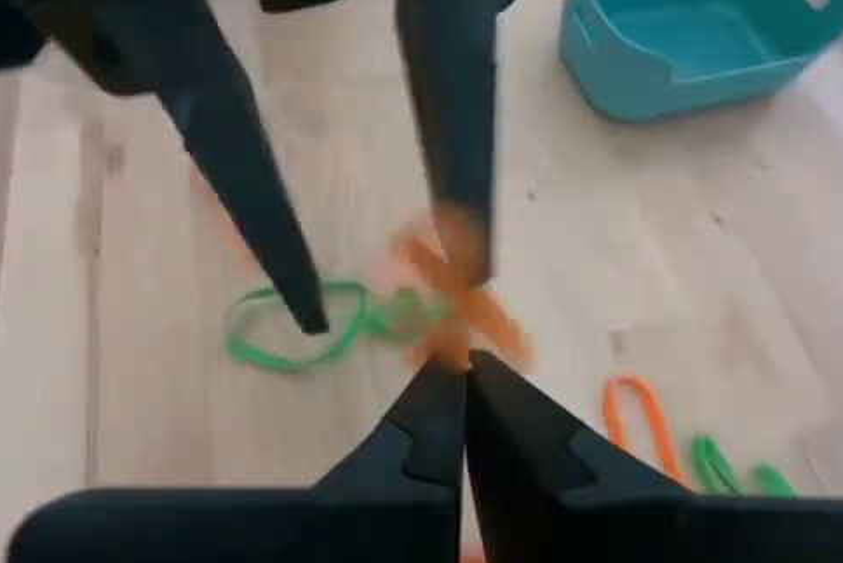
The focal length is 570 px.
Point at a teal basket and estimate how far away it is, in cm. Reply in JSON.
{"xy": [694, 32], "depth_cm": 36.8}
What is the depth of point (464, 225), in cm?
9.4
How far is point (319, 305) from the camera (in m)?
0.092
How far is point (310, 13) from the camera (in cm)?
36.8
